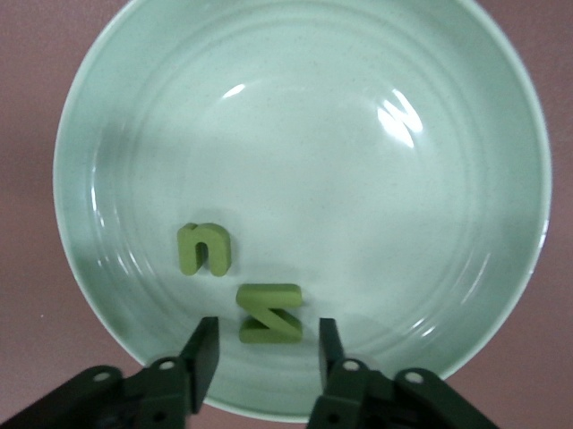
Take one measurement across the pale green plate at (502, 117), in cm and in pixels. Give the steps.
True size: about 19.6 cm
Edge pixels: (56, 214), (549, 214)
Apparent size = 549 - 56 = 493 px
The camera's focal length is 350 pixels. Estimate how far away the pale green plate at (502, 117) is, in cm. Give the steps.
Distance = focal length * true size / apparent size = 350 * 19.6 / 493 = 13.9 cm
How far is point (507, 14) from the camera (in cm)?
14.2
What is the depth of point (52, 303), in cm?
18.5
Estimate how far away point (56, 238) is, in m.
0.17
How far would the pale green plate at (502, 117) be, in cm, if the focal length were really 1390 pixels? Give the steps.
Distance = focal length * true size / apparent size = 1390 * 19.6 / 493 = 55.3 cm
